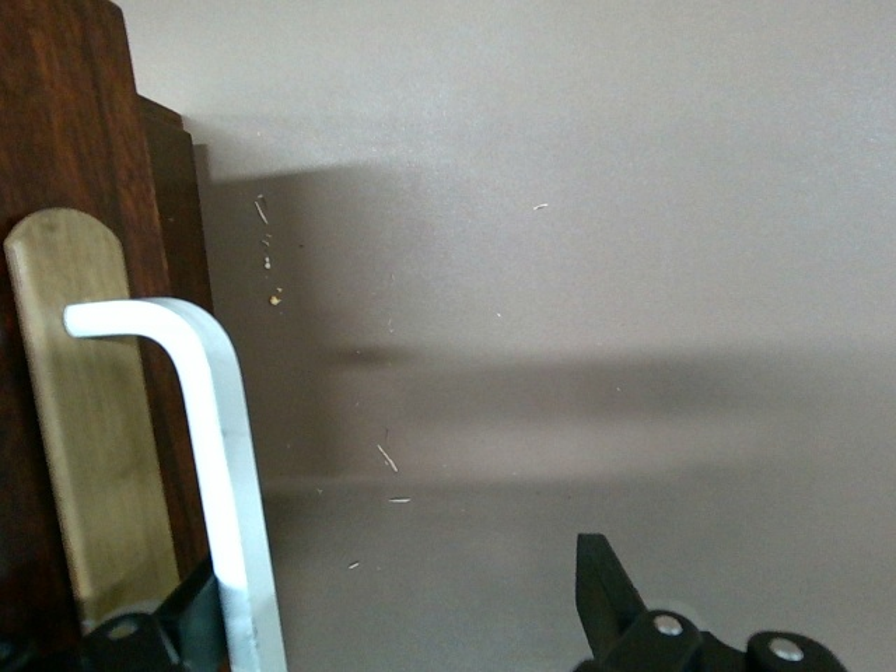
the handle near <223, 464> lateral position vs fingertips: Left: 3.9 cm
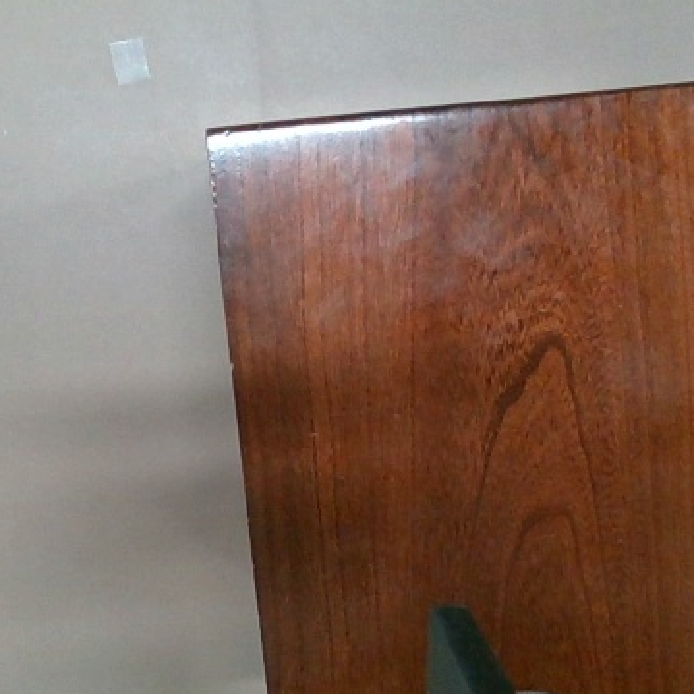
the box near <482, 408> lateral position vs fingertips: Right: 12.2 cm
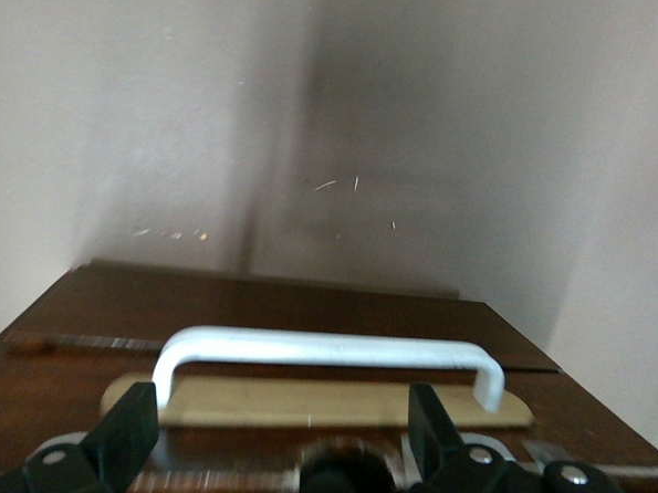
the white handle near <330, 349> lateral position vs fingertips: Right: 1.9 cm
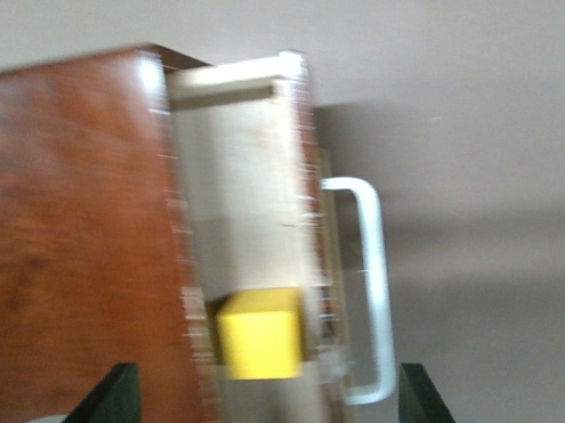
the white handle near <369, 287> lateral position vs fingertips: Right: 8.4 cm
